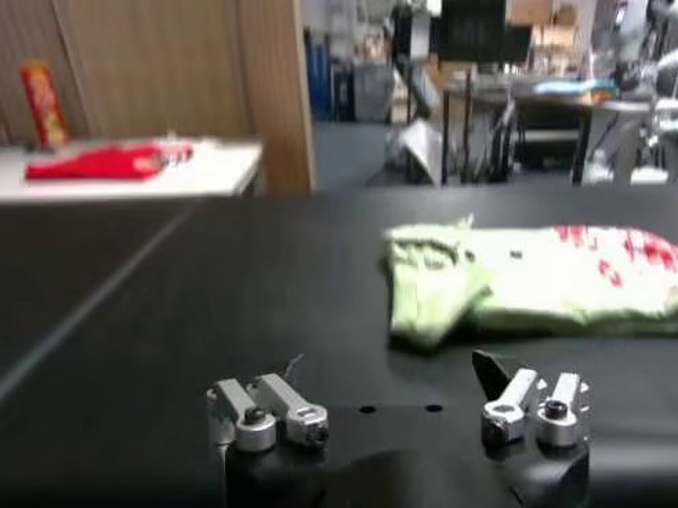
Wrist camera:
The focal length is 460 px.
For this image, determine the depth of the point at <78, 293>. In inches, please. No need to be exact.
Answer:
Somewhere near 19in.
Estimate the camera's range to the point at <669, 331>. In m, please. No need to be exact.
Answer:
It's about 0.36m away.
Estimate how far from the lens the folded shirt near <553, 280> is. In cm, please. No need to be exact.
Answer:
Roughly 39cm from the viewpoint.
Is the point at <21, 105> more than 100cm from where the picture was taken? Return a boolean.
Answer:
true
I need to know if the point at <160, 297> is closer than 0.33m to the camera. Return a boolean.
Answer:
false
